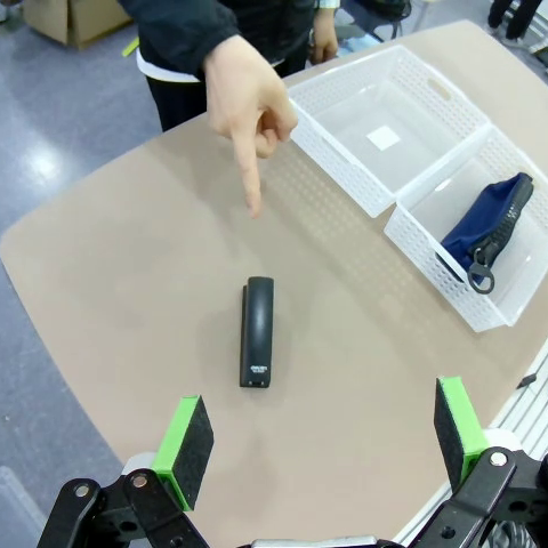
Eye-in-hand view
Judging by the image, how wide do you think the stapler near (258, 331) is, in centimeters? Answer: Around 3.3 centimeters.
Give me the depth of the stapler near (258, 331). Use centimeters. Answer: Around 42.2 centimeters.
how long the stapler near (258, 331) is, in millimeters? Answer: Around 116 millimeters.
